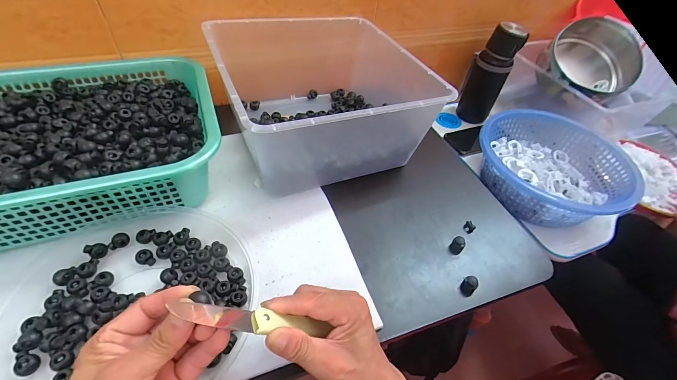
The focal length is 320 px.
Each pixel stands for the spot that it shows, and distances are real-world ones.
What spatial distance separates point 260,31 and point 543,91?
2.056 ft

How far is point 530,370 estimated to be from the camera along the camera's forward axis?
3.581ft

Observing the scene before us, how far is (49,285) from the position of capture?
0.332 m

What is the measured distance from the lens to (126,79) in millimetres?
507

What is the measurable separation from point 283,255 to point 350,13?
0.465 metres

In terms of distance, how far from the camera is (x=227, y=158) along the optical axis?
497 millimetres

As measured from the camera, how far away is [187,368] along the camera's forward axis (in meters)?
0.236

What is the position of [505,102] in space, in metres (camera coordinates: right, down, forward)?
(0.446, -0.233, 0.846)

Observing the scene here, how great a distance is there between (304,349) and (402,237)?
0.227m

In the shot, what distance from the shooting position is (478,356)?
1310mm

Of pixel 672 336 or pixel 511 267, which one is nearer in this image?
pixel 511 267

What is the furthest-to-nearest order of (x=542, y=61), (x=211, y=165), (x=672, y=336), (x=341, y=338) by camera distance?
(x=542, y=61)
(x=672, y=336)
(x=211, y=165)
(x=341, y=338)

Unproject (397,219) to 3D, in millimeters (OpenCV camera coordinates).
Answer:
(85, 43, 458)

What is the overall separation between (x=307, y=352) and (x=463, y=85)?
73.7cm

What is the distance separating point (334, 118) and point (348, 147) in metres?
0.080

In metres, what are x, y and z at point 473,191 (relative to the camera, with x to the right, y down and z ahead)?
(0.211, 0.002, 0.496)

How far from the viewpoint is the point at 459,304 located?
38.5 centimetres

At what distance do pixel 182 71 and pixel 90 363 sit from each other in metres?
0.445

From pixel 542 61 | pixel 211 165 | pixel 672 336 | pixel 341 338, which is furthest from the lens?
pixel 542 61

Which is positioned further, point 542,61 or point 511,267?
point 542,61

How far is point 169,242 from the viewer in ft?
1.255

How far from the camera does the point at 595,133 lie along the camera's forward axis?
2.156 ft

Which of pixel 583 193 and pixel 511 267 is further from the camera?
pixel 583 193
